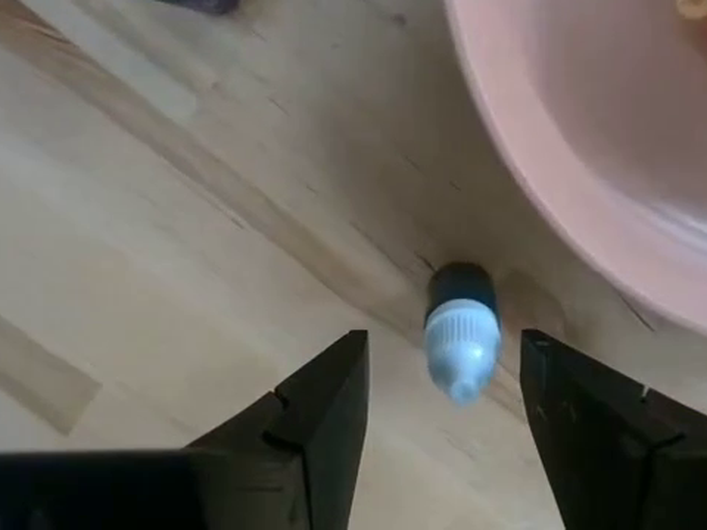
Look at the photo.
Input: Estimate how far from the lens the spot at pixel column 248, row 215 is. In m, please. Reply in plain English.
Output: The z-distance from the camera to the spot at pixel column 248, row 215 is 0.138m.
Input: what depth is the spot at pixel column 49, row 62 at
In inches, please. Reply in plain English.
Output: From the viewpoint of this photo, the spot at pixel column 49, row 62 is 5.2in away.
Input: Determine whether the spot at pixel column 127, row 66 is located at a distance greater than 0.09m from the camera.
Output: yes
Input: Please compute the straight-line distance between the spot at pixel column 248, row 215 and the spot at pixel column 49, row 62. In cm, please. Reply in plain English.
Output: The segment joining the spot at pixel column 248, row 215 and the spot at pixel column 49, row 62 has a length of 6.4cm.
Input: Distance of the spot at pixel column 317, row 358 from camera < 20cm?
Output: yes
